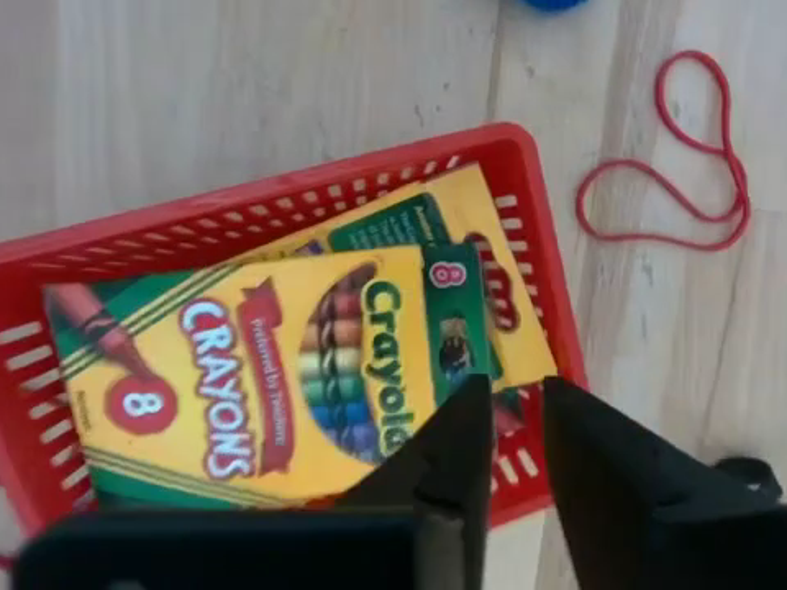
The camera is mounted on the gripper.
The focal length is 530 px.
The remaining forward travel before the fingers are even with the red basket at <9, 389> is 1.8 cm.
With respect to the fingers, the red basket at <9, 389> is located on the left.
